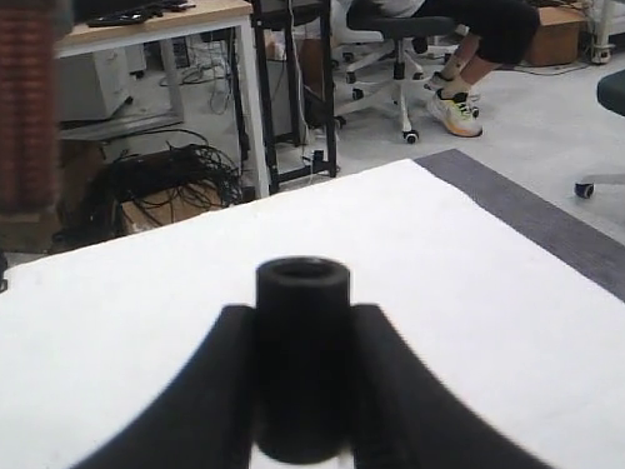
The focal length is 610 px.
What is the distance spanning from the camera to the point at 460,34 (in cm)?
266.9

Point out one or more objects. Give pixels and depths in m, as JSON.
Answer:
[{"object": "short black cylindrical sleeve", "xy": [303, 360], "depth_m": 0.109}]

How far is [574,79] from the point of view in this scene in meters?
3.000

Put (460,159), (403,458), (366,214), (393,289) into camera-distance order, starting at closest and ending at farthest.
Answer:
(403,458), (393,289), (366,214), (460,159)

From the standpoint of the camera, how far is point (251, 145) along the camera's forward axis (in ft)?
6.576

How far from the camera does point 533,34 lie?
236.2 cm

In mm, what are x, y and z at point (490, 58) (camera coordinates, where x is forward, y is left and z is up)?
(2459, -720, 713)

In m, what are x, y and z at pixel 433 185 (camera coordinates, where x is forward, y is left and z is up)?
(0.755, -0.148, 0.060)

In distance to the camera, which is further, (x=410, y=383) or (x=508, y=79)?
(x=508, y=79)

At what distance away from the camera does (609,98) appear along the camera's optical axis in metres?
1.773

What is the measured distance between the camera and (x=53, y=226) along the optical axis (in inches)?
76.02

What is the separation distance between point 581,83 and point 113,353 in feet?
9.610

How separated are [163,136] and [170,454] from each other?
282.6 centimetres

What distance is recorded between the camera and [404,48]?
106.14 inches

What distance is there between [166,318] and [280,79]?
194.9cm

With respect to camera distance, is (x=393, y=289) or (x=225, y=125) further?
(x=225, y=125)

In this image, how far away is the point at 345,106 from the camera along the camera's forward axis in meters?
2.793

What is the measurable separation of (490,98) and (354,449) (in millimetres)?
2976
